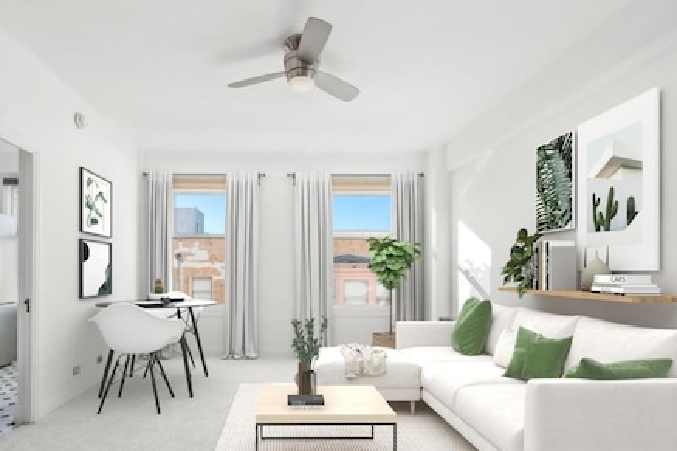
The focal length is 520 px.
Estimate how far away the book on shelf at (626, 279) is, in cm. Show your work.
Edge pixels: (593, 279), (652, 279)
Real size ≈ 30.9 cm
Apparent size = 652 - 593 = 59 px
Distance = focal length · real size / apparent size = 520 · 30.9 / 59 = 272.3 cm
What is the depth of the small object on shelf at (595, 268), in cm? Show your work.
Edge pixels: (588, 247), (588, 290)
Real size ≈ 26.2 cm
Apparent size = 290 - 247 = 43 px
Distance = focal length · real size / apparent size = 520 · 26.2 / 43 = 316.8 cm
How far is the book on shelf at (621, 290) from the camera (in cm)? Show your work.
Edge pixels: (590, 289), (661, 289)
Real size ≈ 36.5 cm
Apparent size = 661 - 590 = 71 px
Distance = focal length · real size / apparent size = 520 · 36.5 / 71 = 267.3 cm
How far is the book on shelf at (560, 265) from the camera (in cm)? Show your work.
Edge pixels: (557, 239), (557, 291)
Real size ≈ 34.0 cm
Apparent size = 291 - 239 = 52 px
Distance = focal length · real size / apparent size = 520 · 34.0 / 52 = 340.0 cm
